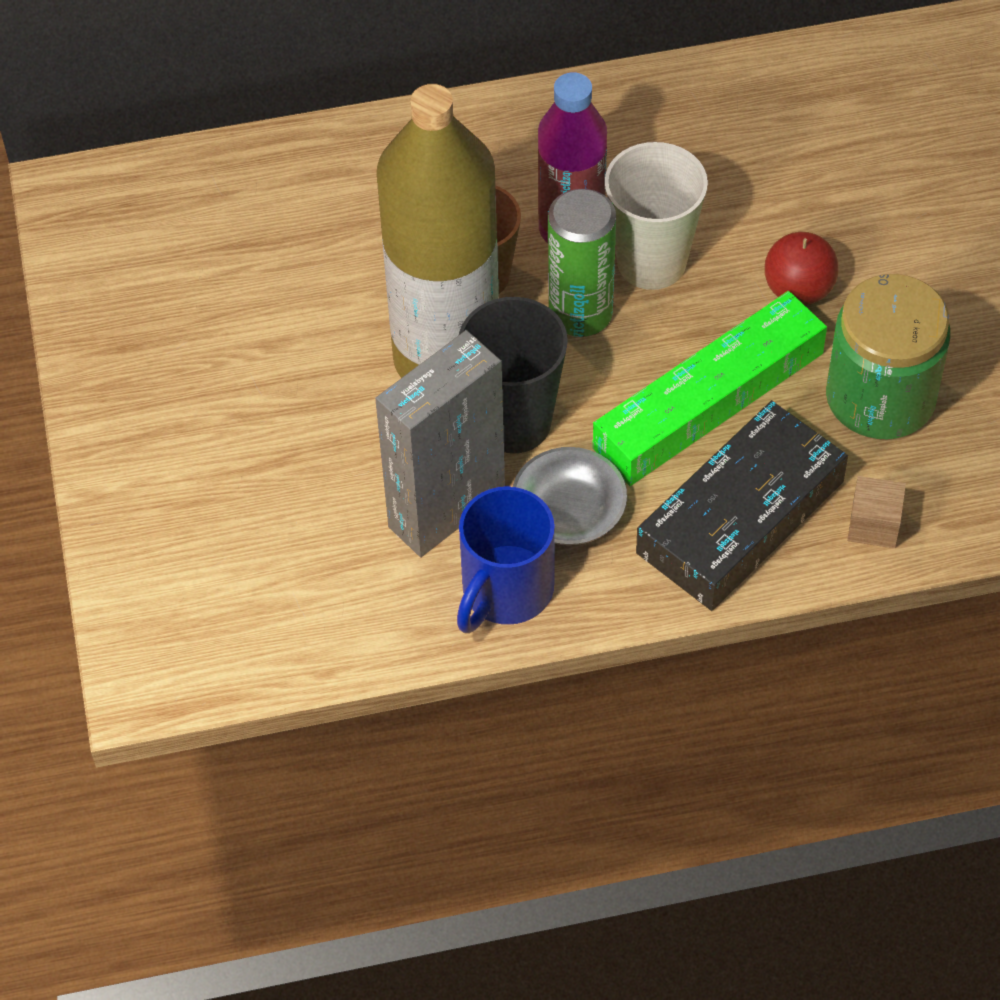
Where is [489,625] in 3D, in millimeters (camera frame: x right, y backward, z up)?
(-8, -1972, -96)

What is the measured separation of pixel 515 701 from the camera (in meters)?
2.935

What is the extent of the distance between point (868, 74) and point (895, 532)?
0.487 m

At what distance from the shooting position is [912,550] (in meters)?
2.002

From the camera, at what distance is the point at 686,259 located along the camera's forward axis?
212.8 centimetres

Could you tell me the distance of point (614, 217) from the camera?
2016mm

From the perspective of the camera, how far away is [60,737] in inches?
114.95

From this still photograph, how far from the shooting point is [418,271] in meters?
1.949

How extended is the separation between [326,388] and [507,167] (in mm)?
272

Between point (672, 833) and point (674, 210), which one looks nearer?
point (674, 210)

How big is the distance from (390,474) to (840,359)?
0.364m

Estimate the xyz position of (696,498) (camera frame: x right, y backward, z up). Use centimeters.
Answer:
(15.1, -198.3, 0.1)

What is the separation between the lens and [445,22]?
7.746ft

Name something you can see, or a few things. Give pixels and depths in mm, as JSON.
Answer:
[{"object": "can", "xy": [581, 261], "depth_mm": 2025}, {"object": "bottle", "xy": [570, 145], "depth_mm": 2055}]

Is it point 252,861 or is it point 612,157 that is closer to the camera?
point 612,157

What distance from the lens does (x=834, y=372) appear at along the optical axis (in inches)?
79.88

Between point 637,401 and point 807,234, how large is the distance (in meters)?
0.211

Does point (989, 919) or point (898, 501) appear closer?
point (989, 919)
